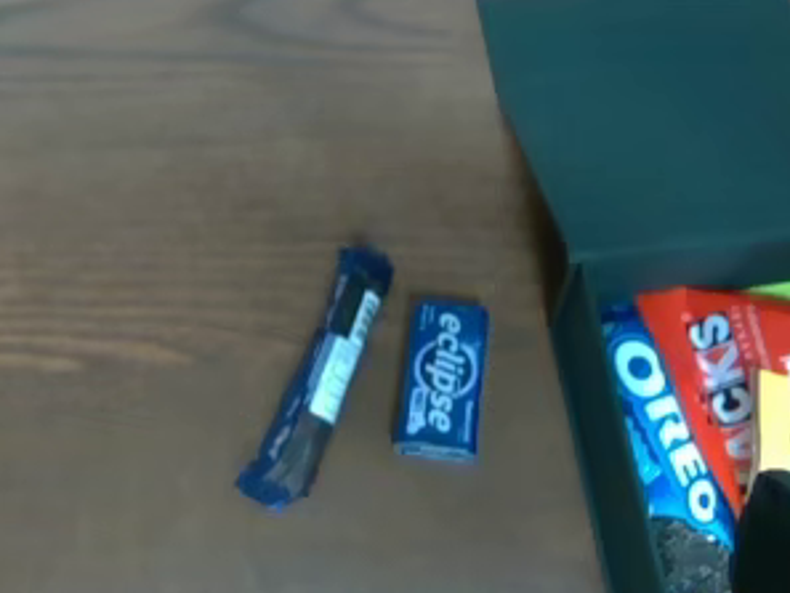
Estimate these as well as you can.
**Question:** If the robot picked up the blue Eclipse gum box near x=450, y=325, which way would it have to carry it in the image to reach the blue Oreo packet near x=682, y=490, down or up?
**Answer:** down

**Question:** Is the blue Oreo packet near x=682, y=490 to the left or right of the dark blue foil-wrapped bar near x=275, y=479 in the image?
**Answer:** right

**Question:** To bring the dark blue foil-wrapped bar near x=275, y=479 to the blue Eclipse gum box near x=450, y=325, is the motion to the right or to the left in the image?
**Answer:** right

**Question:** Is the blue Eclipse gum box near x=450, y=325 narrower than 3.7 inches or not?
**Answer:** yes

**Question:** Which direction on screen, down or up, brings the dark blue foil-wrapped bar near x=275, y=479 to the blue Eclipse gum box near x=450, y=325?
**Answer:** up

